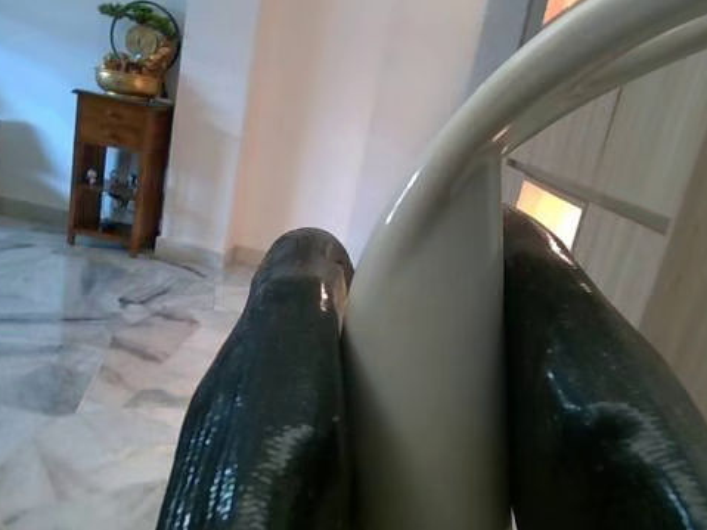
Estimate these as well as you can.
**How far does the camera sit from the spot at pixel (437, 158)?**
2.6 in

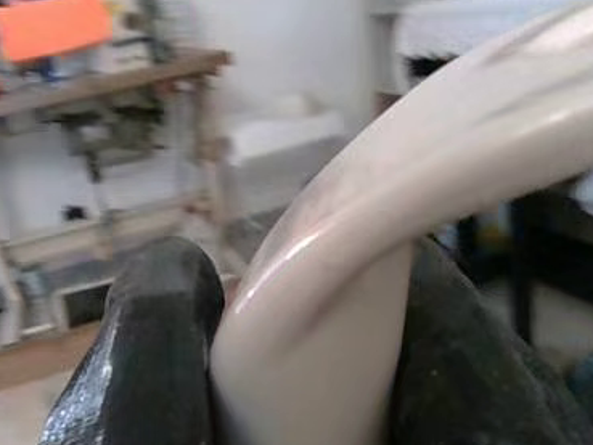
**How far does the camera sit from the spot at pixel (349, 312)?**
2.4 in

